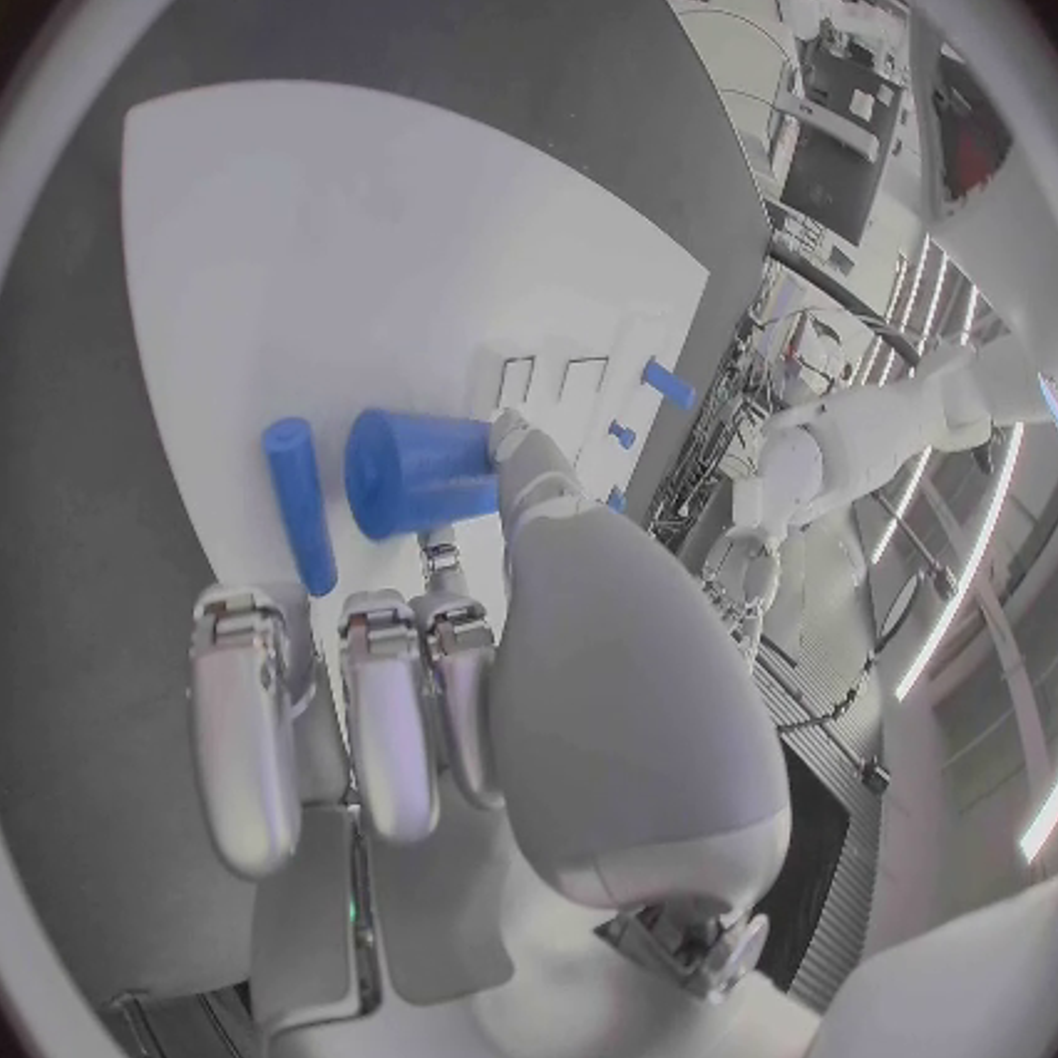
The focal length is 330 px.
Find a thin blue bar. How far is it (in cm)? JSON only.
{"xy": [299, 505], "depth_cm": 8.5}
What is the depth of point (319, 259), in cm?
6.2
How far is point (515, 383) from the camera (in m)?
0.145
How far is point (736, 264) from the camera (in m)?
0.326
